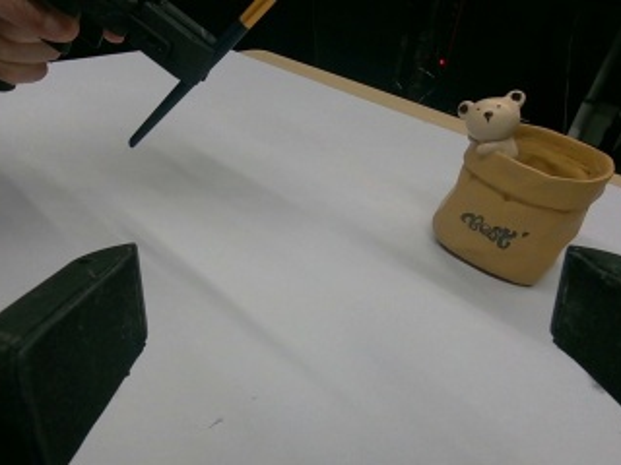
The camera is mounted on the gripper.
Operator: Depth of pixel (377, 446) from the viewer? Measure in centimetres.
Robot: It's about 17.5 centimetres away.
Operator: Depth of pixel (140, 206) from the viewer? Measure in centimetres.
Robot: It's about 30.1 centimetres away.
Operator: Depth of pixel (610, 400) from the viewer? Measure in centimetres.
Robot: It's about 20.0 centimetres away.
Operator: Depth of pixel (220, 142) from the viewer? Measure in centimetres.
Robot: It's about 39.1 centimetres away.
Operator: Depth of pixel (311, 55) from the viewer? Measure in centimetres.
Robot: It's about 165.4 centimetres away.
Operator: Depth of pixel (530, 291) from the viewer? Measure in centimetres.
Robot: It's about 25.8 centimetres away.
